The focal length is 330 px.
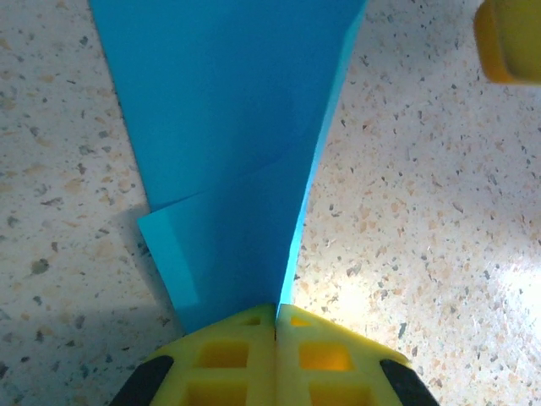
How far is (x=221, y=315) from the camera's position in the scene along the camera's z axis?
3.59 inches

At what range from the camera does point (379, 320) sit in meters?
0.111

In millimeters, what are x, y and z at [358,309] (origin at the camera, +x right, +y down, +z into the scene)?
(29, 35, 108)

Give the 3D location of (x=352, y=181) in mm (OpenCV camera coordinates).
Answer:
(29, -7, 114)

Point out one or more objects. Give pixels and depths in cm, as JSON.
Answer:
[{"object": "folded cyan-blue paper", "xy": [229, 127], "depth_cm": 10.0}]

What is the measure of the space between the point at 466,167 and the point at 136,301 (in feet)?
0.440

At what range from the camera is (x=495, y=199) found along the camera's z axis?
141 mm

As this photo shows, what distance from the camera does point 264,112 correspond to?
10.5 centimetres

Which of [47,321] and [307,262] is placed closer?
[47,321]

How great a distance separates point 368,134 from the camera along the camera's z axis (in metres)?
0.120

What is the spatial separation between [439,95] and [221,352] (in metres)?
0.130

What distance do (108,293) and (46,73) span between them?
0.191 feet

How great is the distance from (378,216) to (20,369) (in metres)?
0.109

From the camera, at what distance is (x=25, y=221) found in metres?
0.078

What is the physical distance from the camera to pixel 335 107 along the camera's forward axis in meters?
0.116

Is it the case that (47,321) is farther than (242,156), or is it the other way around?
(242,156)

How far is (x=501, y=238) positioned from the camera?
0.139m

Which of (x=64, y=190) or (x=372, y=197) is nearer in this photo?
(x=64, y=190)
